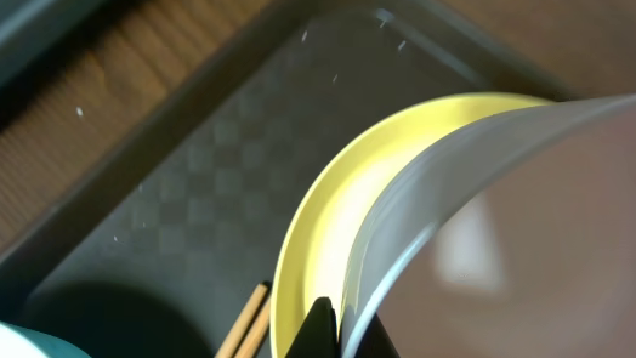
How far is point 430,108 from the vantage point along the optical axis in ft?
0.57

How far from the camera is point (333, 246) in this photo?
170mm

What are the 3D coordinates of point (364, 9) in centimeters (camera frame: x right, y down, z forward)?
(2.5, -9.0, 20.9)

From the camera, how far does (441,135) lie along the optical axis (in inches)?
6.99

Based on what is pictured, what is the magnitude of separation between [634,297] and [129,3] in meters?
0.26

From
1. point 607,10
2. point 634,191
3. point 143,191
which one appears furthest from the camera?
point 607,10

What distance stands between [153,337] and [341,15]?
0.18 m

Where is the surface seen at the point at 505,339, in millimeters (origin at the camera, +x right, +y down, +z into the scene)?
(64, 54, 129)

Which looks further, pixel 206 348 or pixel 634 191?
pixel 206 348

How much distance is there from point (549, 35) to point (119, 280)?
0.814 feet

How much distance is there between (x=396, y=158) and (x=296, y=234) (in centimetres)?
5.6

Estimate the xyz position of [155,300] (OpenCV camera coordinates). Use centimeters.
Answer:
(-6.9, 5.2, 17.0)

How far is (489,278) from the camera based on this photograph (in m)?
0.13

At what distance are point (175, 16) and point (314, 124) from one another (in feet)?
0.32

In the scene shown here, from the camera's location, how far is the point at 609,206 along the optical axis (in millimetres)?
115

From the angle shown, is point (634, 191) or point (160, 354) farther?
point (160, 354)

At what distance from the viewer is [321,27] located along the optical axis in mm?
208

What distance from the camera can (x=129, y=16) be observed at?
0.21 metres

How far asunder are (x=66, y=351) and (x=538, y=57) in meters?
0.25

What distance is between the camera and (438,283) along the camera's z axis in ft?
0.42

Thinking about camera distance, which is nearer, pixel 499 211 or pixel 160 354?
pixel 499 211

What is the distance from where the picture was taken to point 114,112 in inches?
7.76

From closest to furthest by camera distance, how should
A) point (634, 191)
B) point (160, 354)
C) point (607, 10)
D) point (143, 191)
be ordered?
point (634, 191), point (160, 354), point (143, 191), point (607, 10)
